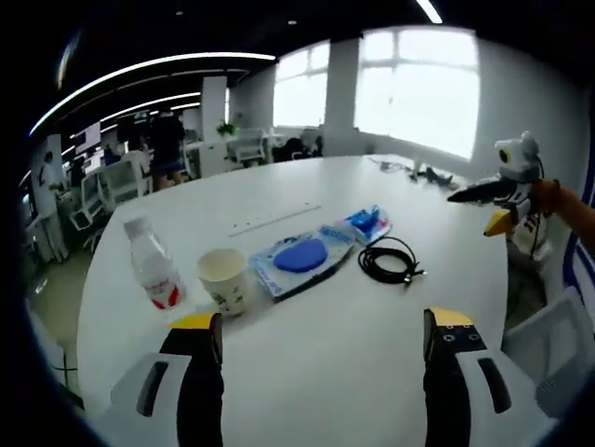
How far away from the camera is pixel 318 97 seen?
9.651ft

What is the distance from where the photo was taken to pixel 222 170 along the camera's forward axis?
9.136 ft

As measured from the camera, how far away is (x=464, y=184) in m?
1.090

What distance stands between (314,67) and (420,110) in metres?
2.176

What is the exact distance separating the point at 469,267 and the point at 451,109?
2.201 metres

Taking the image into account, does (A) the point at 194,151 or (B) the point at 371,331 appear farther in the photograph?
(A) the point at 194,151

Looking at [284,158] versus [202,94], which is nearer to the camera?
[284,158]

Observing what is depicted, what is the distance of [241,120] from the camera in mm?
4867

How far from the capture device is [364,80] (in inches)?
87.13

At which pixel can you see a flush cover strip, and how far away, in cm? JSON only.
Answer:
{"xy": [274, 218], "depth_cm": 51.2}

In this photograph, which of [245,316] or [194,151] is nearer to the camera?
[245,316]

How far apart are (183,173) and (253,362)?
9.096 feet

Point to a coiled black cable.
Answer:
(388, 261)

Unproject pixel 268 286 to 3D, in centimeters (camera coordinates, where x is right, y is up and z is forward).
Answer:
(-7.7, -8.9, 29.3)

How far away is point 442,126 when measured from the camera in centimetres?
172.0

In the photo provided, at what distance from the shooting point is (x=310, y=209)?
57.3cm

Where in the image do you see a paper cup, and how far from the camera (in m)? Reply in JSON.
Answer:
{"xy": [223, 280], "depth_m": 0.209}

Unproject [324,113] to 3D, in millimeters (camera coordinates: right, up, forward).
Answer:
(127, 1924, 2886)

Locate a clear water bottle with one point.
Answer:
(154, 265)

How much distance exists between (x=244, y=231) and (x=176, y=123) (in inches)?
92.47

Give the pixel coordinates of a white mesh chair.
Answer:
[558,345]

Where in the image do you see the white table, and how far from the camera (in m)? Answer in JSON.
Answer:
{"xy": [307, 372], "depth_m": 0.190}

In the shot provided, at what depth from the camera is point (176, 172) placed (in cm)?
196.3
